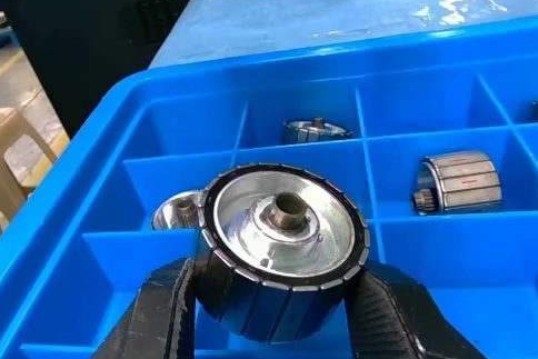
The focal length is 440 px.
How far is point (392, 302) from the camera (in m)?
0.074
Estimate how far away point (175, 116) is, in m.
0.211
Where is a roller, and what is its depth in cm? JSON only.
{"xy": [280, 250], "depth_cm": 8.6}
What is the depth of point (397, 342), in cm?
7.0
